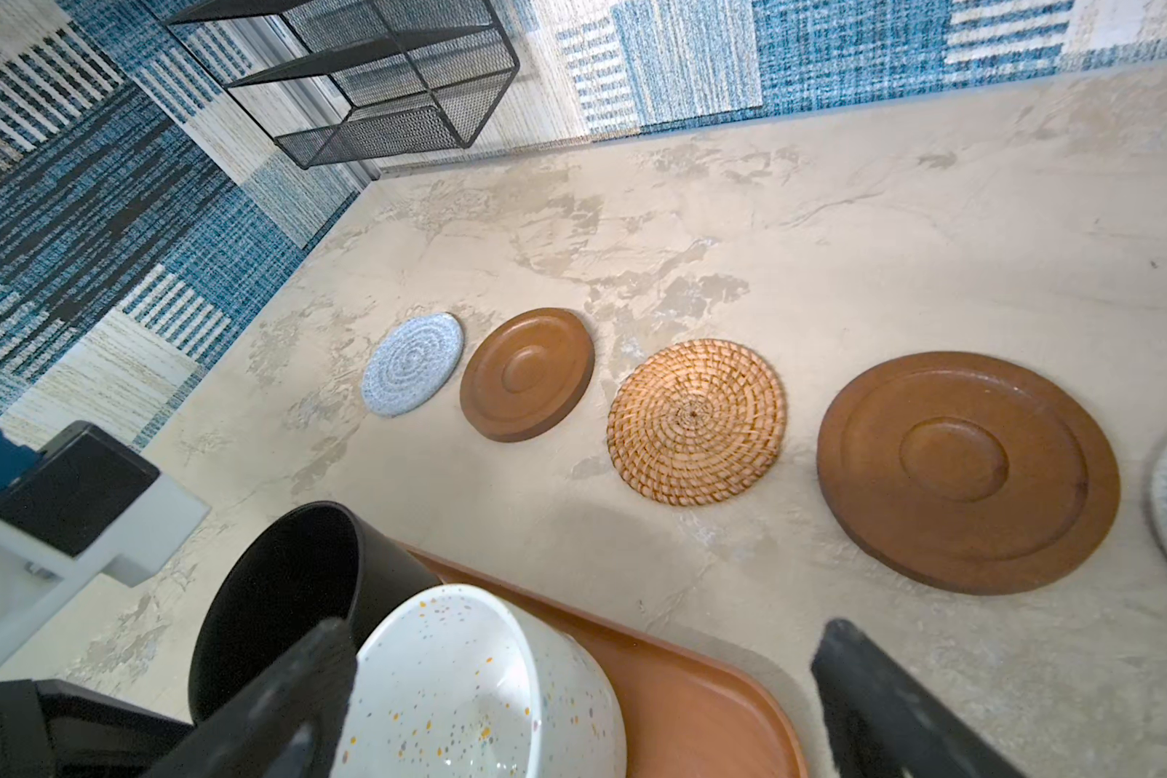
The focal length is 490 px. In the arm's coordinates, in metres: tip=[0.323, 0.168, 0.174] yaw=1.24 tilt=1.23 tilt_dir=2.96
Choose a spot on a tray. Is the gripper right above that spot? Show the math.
Tray: at (717, 757)
Where the gripper would land: (728, 752)
Error right in the image ≈ -0.005 m
Error up in the image ≈ -0.001 m
Image right, in the arm's axes = (cos(yaw), sin(yaw)) = (cos(1.24), sin(1.24)) = (0.325, 0.946)
Image up, in the arm's axes = (-sin(yaw), cos(yaw)) = (-0.946, 0.325)
Move = error right · image right + error up · image up = -0.005 · (0.325, 0.946) + (-0.001) · (-0.946, 0.325) = (-0.001, -0.005) m
New position = tip + move = (0.323, 0.168) + (-0.001, -0.005) = (0.322, 0.163) m
Length of the move = √((-0.001)² + (-0.005)²) = 0.005 m
Lined up (within 0.02 m)? 0.005 < 0.02, so yes
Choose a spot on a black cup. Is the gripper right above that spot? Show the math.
Black cup: at (319, 569)
Where the gripper would land: (728, 752)
Error right in the image ≈ -0.187 m
Error up in the image ≈ 0.077 m
Image right, in the arm's axes = (cos(yaw), sin(yaw)) = (cos(1.24), sin(1.24)) = (0.325, 0.946)
Image up, in the arm's axes = (-sin(yaw), cos(yaw)) = (-0.946, 0.325)
Move = error right · image right + error up · image up = -0.187 · (0.325, 0.946) + 0.077 · (-0.946, 0.325) = (-0.134, -0.152) m
New position = tip + move = (0.323, 0.168) + (-0.134, -0.152) = (0.189, 0.016) m
Length of the move = √((-0.134)² + (-0.152)²) = 0.203 m
Lined up (within 0.02 m)? 0.203 ≥ 0.02, so no
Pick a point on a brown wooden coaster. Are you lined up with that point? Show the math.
Brown wooden coaster: at (964, 460)
Where the gripper would land: (728, 752)
Error right in the image ≈ 0.127 m
Error up in the image ≈ 0.094 m
Image right, in the arm's axes = (cos(yaw), sin(yaw)) = (cos(1.24), sin(1.24)) = (0.325, 0.946)
Image up, in the arm's axes = (-sin(yaw), cos(yaw)) = (-0.946, 0.325)
Move = error right · image right + error up · image up = 0.127 · (0.325, 0.946) + 0.094 · (-0.946, 0.325) = (-0.048, 0.151) m
New position = tip + move = (0.323, 0.168) + (-0.048, 0.151) = (0.275, 0.319) m
Length of the move = √((-0.048)² + 0.151²) = 0.158 m
Lined up (within 0.02 m)? 0.158 ≥ 0.02, so no
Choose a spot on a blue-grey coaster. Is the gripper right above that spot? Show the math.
Blue-grey coaster: at (415, 356)
Where the gripper would land: (728, 752)
Error right in the image ≈ -0.219 m
Error up in the image ≈ 0.281 m
Image right, in the arm's axes = (cos(yaw), sin(yaw)) = (cos(1.24), sin(1.24)) = (0.325, 0.946)
Image up, in the arm's axes = (-sin(yaw), cos(yaw)) = (-0.946, 0.325)
Move = error right · image right + error up · image up = -0.219 · (0.325, 0.946) + 0.281 · (-0.946, 0.325) = (-0.337, -0.116) m
New position = tip + move = (0.323, 0.168) + (-0.337, -0.116) = (-0.014, 0.052) m
Length of the move = √((-0.337)² + (-0.116)²) = 0.356 m
Lined up (within 0.02 m)? 0.356 ≥ 0.02, so no
